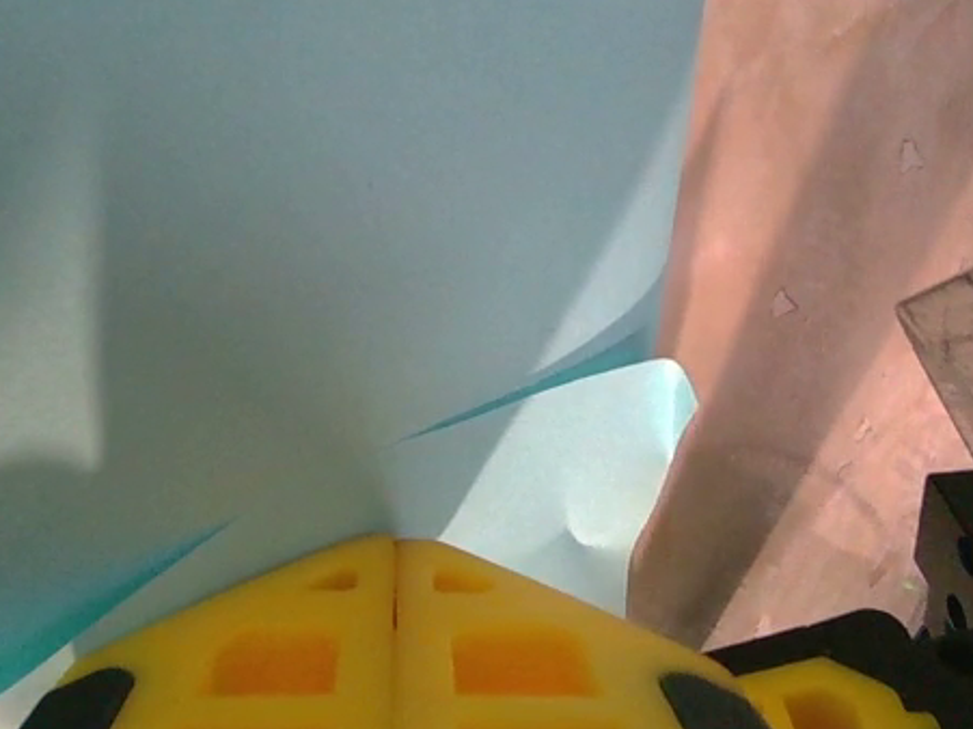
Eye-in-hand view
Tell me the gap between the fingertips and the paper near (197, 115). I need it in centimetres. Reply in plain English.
Measured from the fingertips, the paper near (197, 115) is 5.7 cm away.
